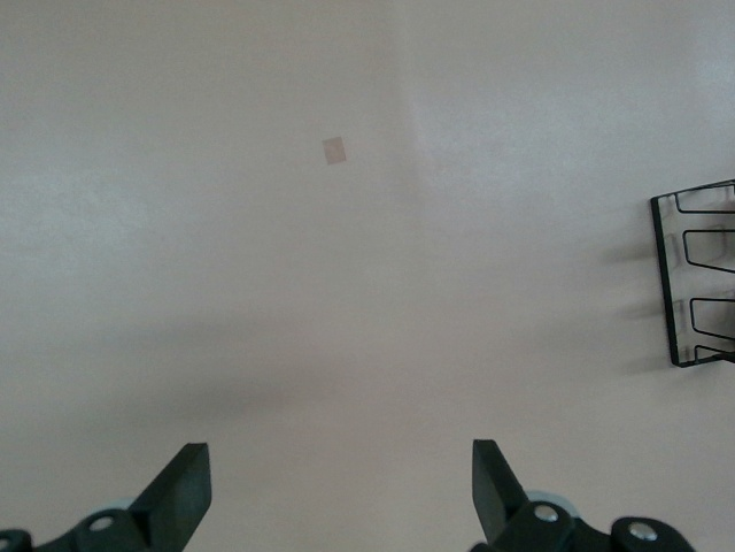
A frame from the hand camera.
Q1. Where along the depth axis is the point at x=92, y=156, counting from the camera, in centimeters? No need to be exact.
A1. 53 centimeters.

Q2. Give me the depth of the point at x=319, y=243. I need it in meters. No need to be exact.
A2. 0.55 meters.

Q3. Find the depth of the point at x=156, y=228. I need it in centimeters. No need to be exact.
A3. 54 centimeters.

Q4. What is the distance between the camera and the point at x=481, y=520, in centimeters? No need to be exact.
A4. 14 centimeters.

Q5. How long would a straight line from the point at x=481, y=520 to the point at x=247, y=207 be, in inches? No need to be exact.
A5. 19 inches.

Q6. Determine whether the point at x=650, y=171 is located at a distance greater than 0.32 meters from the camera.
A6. Yes.

